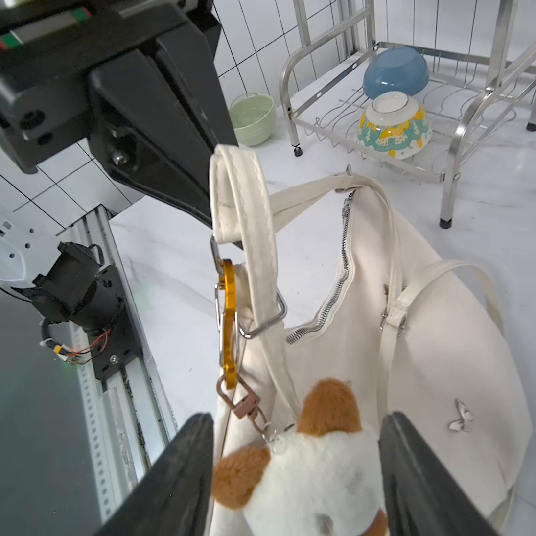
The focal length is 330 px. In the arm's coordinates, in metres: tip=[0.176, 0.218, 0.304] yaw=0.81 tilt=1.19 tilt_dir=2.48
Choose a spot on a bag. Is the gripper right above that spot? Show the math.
Bag: pixel (402, 335)
Spot straight below the gripper: (319, 453)
Gap right in the picture ~ 0.046 m
Gap up in the picture ~ 0.091 m
Picture right, in the arm's axes = (cos(yaw), sin(yaw)) = (cos(0.81), sin(0.81)) = (0.689, 0.724)
Picture up, in the arm's axes = (-sin(yaw), cos(yaw)) = (-0.724, 0.689)
Move = gap right * picture right + gap up * picture up = 0.046 * (0.689, 0.724) + 0.091 * (-0.724, 0.689) = (-0.034, 0.096) m
Target = tip + move = (0.176, 0.218) + (-0.034, 0.096) = (0.142, 0.314) m
Length of the move = sqrt((-0.034)**2 + 0.096**2) = 0.102 m
Lined up (within 0.02 m)? 0.102 >= 0.02, so no
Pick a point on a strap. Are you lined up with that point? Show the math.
Strap: pixel (441, 268)
Spot straight below the gripper: (319, 453)
Gap right in the picture ~ 0.080 m
Gap up in the picture ~ 0.120 m
Picture right, in the arm's axes = (cos(yaw), sin(yaw)) = (cos(0.81), sin(0.81)) = (0.689, 0.724)
Picture up, in the arm's axes = (-sin(yaw), cos(yaw)) = (-0.724, 0.689)
Move = gap right * picture right + gap up * picture up = 0.080 * (0.689, 0.724) + 0.120 * (-0.724, 0.689) = (-0.032, 0.141) m
Target = tip + move = (0.176, 0.218) + (-0.032, 0.141) = (0.144, 0.359) m
Length of the move = sqrt((-0.032)**2 + 0.141**2) = 0.145 m
Lined up (within 0.02 m)? 0.145 >= 0.02, so no
